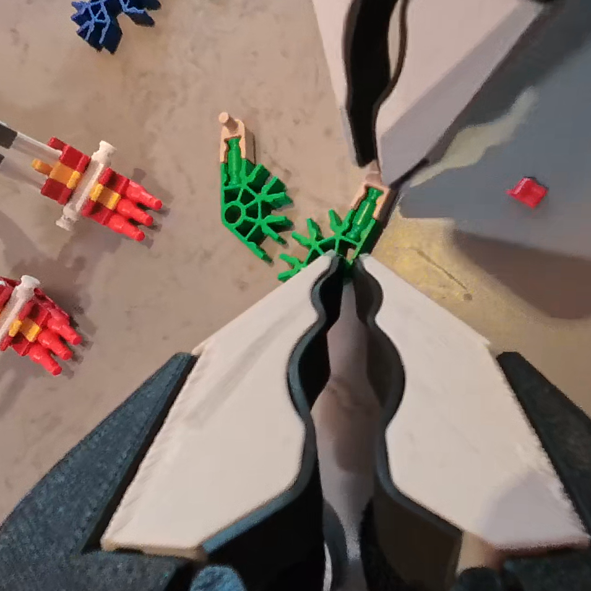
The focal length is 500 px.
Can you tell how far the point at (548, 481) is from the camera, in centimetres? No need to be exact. 7cm
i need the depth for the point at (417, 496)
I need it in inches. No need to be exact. 3in
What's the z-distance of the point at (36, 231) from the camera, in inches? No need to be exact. 8in
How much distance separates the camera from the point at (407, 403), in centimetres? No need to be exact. 8cm
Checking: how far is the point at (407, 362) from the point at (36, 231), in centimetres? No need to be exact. 18cm
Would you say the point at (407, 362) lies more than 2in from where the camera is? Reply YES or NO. YES
